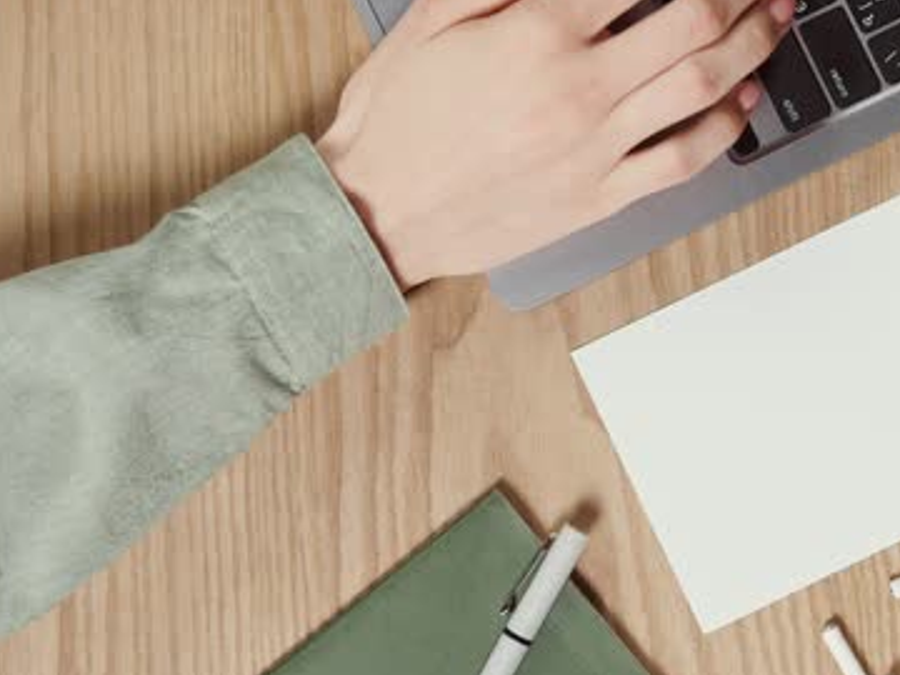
Prompt: Determine the length of the rolled-up sleeve cuff at (303, 261). Answer in a sentence.
Response: It comes to about 6.8 cm.

Prompt: length the black keyboard key at (841, 58) please
Answer in a sentence.
Response: It measures roughly 3.1 cm.

Prompt: What is the distance between the camera and the blank white paper at (836, 401)? Tell me briefly.
Response: Depth: 65.2 cm.

